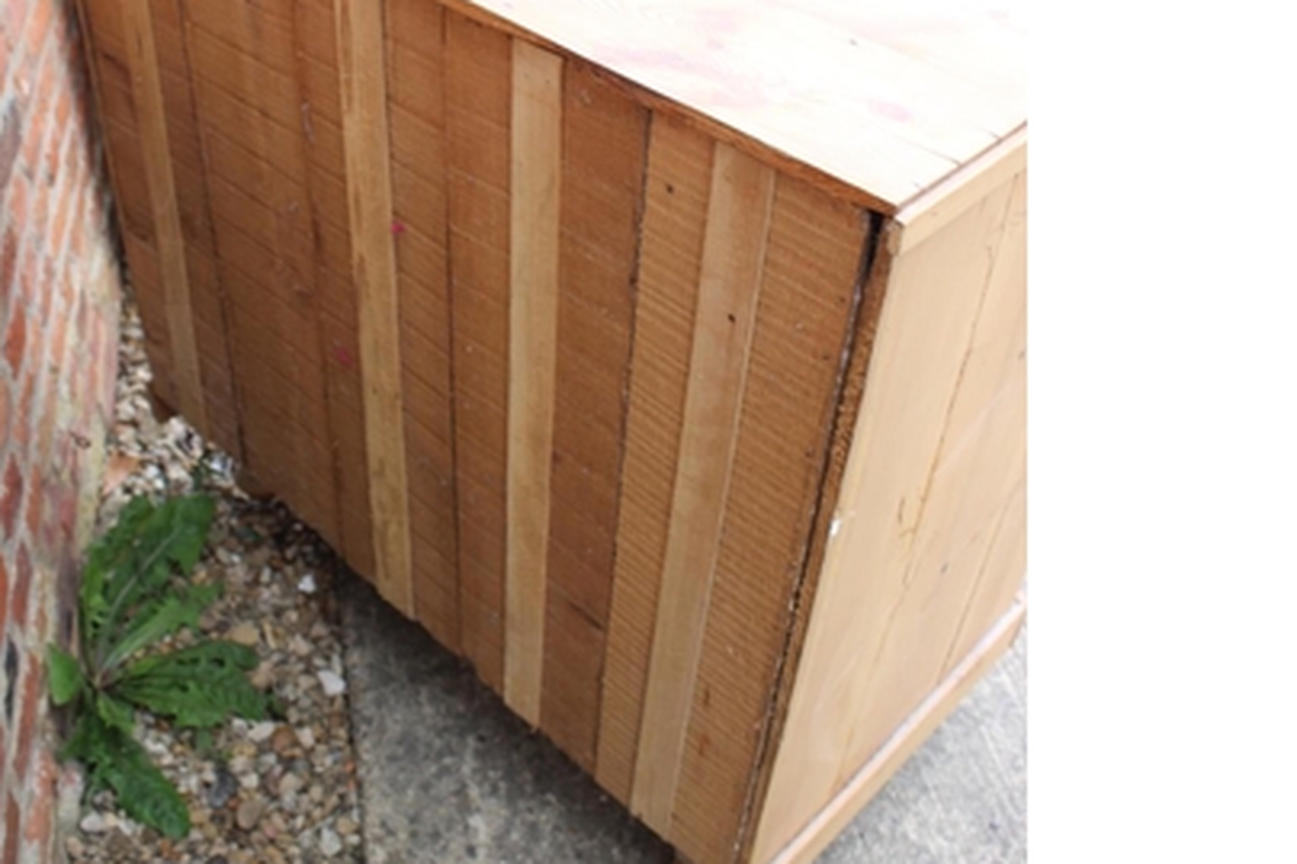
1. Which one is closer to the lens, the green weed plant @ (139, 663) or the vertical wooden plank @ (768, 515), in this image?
vertical wooden plank
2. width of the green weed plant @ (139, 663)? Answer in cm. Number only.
25.6
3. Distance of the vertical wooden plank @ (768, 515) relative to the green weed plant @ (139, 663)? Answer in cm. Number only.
103.0
